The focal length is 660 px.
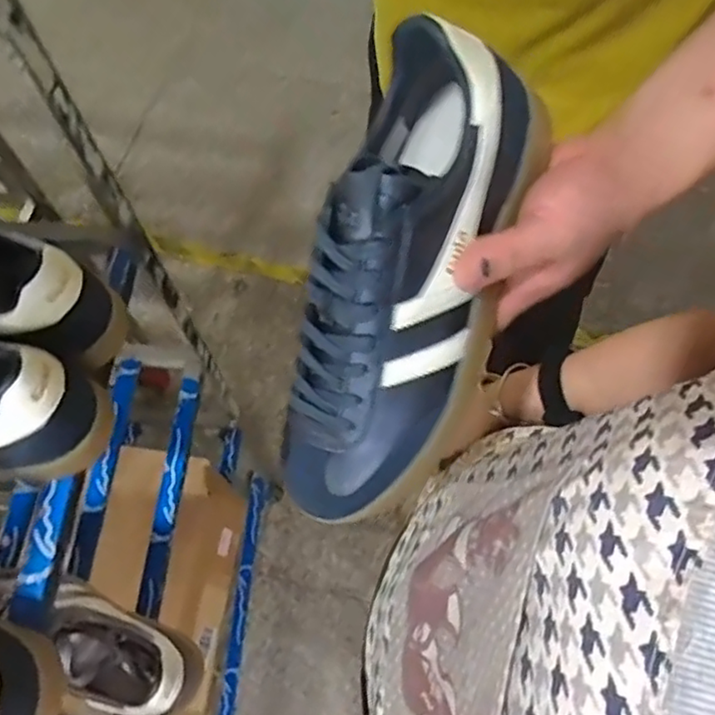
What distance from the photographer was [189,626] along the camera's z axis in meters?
0.870

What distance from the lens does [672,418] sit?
23.7 centimetres

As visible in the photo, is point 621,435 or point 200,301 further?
point 200,301

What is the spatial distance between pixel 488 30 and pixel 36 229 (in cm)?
42.1

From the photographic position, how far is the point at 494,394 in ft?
1.889

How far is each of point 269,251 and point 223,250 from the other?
0.117m

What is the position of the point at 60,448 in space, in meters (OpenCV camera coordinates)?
(-0.205, 0.062, 0.466)

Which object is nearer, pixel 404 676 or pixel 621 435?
pixel 621 435

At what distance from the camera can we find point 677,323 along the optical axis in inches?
16.78

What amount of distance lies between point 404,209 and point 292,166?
1.651m

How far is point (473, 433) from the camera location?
1.885 feet

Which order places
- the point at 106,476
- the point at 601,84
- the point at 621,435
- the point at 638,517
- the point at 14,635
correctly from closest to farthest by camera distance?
the point at 638,517 → the point at 621,435 → the point at 14,635 → the point at 601,84 → the point at 106,476

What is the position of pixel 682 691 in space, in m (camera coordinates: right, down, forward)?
(0.092, 0.094, 0.186)

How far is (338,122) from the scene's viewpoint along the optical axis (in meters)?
1.949

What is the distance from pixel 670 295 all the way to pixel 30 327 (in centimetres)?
172.0

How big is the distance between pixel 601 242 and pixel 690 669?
22.0cm

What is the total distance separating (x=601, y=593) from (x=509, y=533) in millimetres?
78

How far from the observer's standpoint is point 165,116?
182.3 cm

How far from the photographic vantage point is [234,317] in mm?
1638

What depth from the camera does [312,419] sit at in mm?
362

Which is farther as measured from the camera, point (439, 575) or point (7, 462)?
point (7, 462)

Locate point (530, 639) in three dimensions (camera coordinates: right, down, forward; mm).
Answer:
(66, 106, 250)

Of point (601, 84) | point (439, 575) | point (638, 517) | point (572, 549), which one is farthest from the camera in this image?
point (601, 84)
